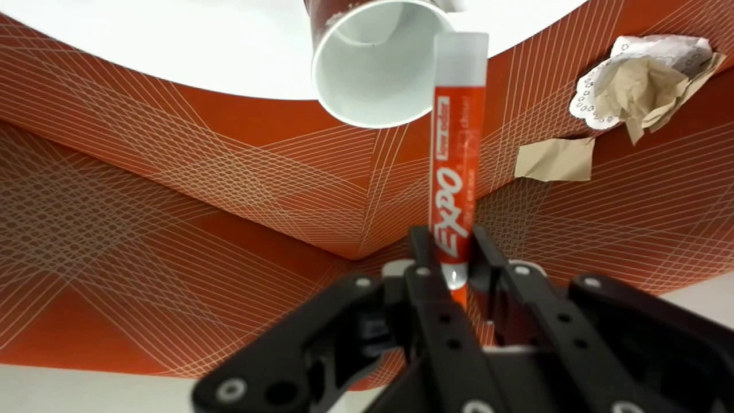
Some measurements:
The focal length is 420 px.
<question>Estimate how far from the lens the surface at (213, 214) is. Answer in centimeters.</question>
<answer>95.4 cm</answer>
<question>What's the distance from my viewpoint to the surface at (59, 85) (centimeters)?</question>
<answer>64.3 cm</answer>
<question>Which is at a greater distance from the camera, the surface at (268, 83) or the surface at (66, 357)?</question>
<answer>the surface at (66, 357)</answer>
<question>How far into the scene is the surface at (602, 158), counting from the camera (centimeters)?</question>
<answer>94.5 cm</answer>
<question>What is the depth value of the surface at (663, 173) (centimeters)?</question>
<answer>87.1 cm</answer>
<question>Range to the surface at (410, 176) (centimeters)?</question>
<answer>97.6 cm</answer>
